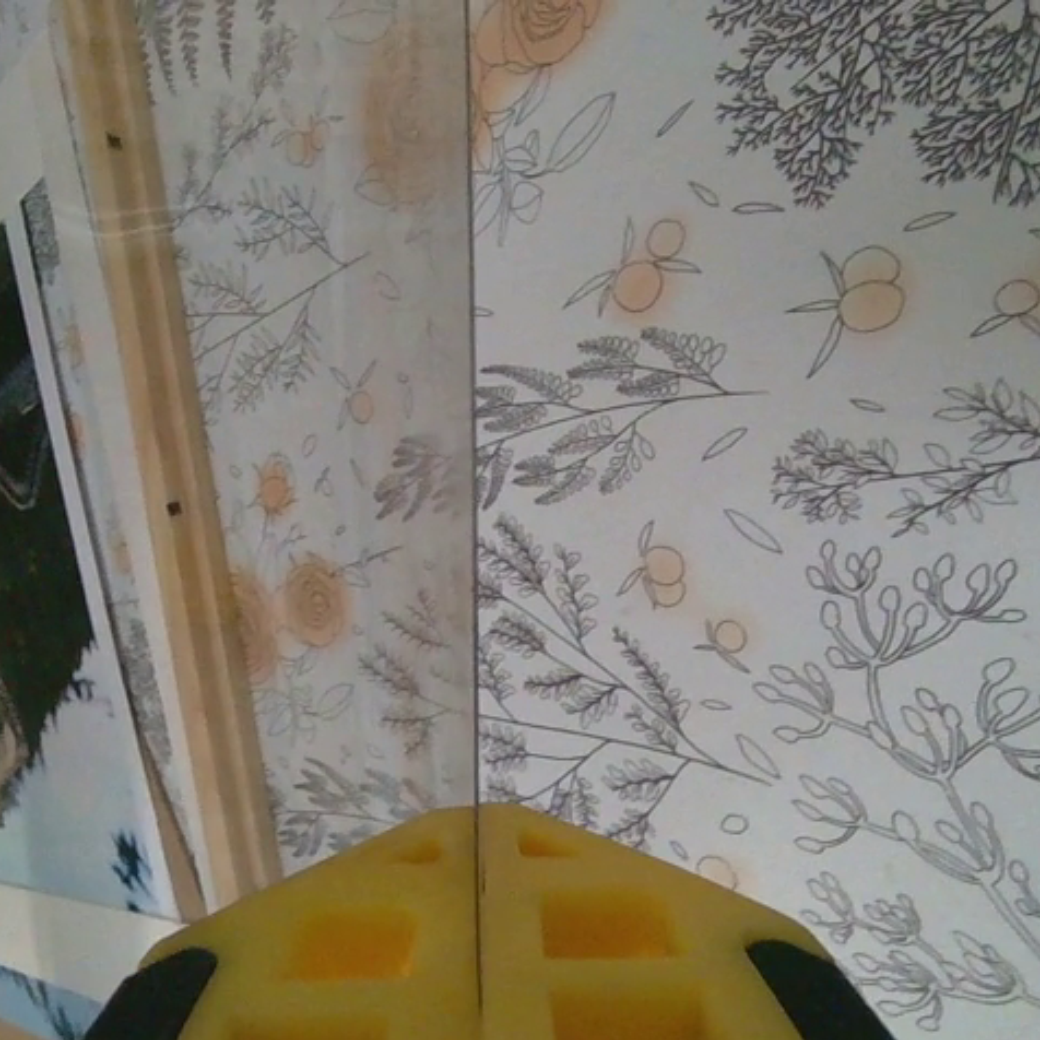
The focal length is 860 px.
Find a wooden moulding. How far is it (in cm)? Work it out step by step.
Position in the image: (103, 77)
Opposite edges: (138, 453), (207, 441)
Span in the image = √((207 - 138)² + (453 - 441)²) = 70 px
Actual span ≈ 2.4 cm
Depth = focal length · actual span / span in the image = 860 · 2.4 / 70 = 29.5 cm
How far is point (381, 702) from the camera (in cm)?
25.0
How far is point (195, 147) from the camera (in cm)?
27.3
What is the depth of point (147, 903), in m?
0.358
